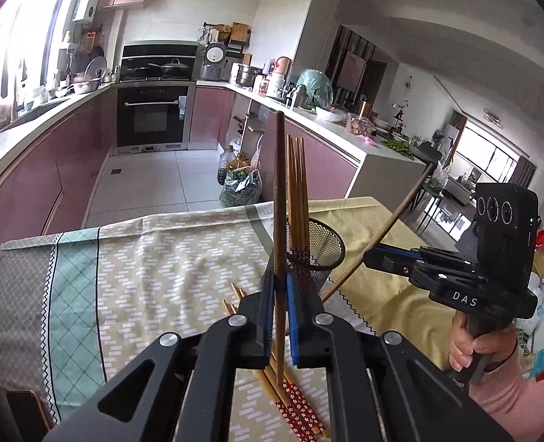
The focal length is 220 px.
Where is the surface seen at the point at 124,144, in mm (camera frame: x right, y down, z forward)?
(-1566, -804, 1894)

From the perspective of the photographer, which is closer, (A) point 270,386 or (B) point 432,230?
(A) point 270,386

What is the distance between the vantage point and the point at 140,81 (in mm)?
1572

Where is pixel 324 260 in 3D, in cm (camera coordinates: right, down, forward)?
(6.9, 5.2, 28.3)

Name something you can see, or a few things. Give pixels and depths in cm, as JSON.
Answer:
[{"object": "patterned beige-and-teal tablecloth", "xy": [160, 275], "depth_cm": 27.4}]

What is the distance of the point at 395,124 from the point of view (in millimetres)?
4009

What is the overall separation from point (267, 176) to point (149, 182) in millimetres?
1023

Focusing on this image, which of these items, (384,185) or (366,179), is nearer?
(366,179)

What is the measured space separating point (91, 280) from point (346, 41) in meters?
4.10

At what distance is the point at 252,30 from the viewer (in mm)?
2034

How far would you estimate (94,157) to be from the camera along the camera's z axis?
1.36 m

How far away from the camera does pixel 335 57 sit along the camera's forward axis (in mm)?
2759

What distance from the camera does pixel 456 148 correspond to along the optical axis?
4.64 meters

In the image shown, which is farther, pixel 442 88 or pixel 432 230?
pixel 442 88

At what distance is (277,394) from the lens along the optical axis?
187mm

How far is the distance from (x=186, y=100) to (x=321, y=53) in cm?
138.8

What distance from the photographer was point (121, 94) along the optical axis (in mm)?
1539

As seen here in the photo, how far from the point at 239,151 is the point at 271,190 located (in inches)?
25.74
